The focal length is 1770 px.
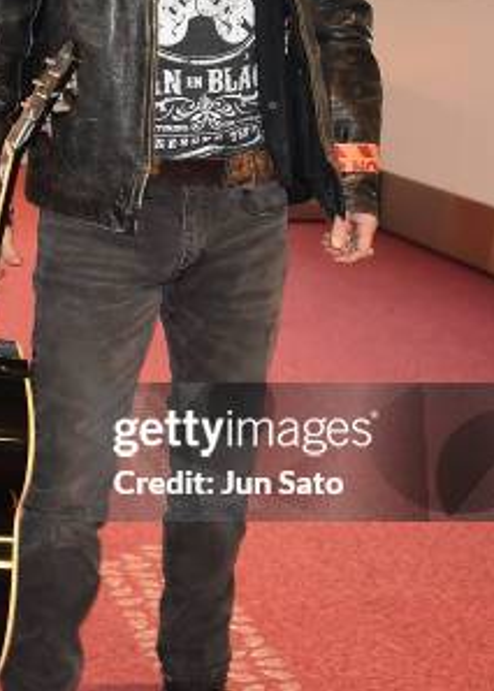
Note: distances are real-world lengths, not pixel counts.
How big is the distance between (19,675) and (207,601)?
38cm

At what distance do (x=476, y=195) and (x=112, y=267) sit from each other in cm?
565

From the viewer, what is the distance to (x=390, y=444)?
5431mm

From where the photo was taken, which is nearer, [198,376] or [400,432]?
[198,376]

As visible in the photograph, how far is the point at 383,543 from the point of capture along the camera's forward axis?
13.8ft

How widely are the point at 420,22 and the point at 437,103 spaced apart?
0.45m

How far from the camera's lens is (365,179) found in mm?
2684

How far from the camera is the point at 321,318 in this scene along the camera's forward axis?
6.80 m

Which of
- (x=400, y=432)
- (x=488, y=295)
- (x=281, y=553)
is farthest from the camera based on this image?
(x=488, y=295)

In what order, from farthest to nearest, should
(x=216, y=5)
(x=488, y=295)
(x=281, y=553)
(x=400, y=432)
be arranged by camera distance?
(x=488, y=295), (x=400, y=432), (x=281, y=553), (x=216, y=5)

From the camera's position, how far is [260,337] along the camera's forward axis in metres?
2.72

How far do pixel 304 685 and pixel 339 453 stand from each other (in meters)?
1.93

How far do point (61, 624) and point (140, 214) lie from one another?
0.61m

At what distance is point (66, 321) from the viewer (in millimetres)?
2549

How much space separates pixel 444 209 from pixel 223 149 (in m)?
6.11

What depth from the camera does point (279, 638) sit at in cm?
355

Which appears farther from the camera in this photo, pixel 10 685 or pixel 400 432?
pixel 400 432

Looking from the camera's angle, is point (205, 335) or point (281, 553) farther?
point (281, 553)

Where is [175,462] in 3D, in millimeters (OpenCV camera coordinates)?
(-113, 183, 2806)

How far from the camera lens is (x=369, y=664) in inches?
135

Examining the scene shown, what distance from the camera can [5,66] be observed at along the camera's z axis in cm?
252

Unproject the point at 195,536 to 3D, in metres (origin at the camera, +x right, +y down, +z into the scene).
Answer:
(-0.08, 0.30, 2.84)

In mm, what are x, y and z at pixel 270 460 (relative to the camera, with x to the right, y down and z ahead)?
(64, 319, 4999)
